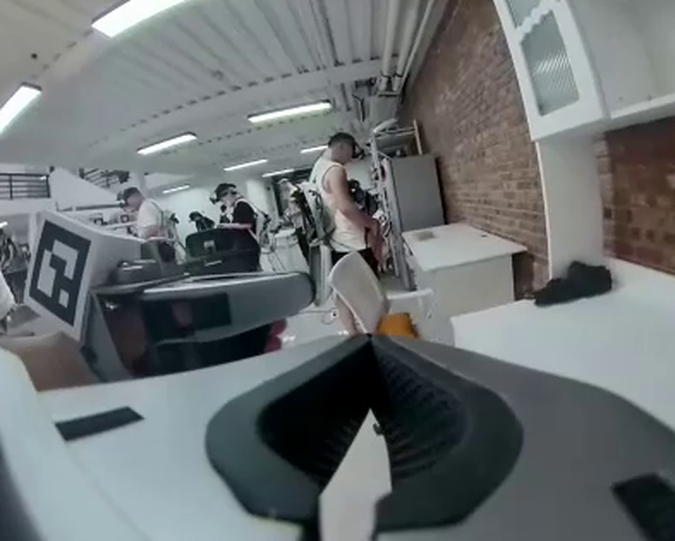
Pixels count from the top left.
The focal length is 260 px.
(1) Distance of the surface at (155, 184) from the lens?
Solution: 445 centimeters
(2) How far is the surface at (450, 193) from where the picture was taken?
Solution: 238 centimeters
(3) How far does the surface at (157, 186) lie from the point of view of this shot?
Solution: 445 centimeters
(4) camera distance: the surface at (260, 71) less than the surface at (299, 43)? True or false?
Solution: false
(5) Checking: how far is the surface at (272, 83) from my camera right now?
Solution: 286 centimeters
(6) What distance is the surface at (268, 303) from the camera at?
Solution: 15 centimeters
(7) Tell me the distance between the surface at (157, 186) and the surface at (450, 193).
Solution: 521 centimeters
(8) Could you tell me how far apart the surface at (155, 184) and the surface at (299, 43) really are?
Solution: 402 centimeters
